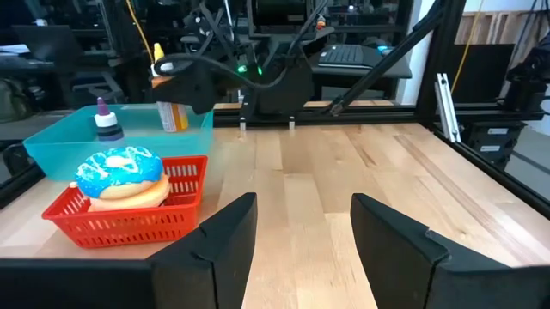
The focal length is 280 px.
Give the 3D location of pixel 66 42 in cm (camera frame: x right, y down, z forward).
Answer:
(-132.1, -71.9, 172.2)

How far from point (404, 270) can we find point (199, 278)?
4.9cm

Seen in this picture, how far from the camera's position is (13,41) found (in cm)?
189.6

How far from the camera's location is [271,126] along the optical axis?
2.074 ft

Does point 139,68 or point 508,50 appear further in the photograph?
point 508,50

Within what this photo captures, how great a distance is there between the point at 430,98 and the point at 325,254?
48.3 cm

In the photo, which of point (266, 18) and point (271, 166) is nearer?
point (266, 18)

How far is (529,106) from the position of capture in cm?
64.2

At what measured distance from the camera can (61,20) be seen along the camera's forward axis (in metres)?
2.68

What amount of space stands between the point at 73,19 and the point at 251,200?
3530 millimetres

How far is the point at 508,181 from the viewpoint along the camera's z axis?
1.387 feet

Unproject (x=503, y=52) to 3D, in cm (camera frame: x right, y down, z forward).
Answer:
(223.7, -103.7, 272.9)

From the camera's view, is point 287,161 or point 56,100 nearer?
point 287,161

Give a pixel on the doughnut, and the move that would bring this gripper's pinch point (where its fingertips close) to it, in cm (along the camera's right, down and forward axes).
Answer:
[122,174], offset (-16.7, -0.1, 17.0)

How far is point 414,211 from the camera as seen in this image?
1.202 feet

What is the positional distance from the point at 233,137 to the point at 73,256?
13.50 inches

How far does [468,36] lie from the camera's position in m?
2.70

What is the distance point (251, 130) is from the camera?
61.9 cm
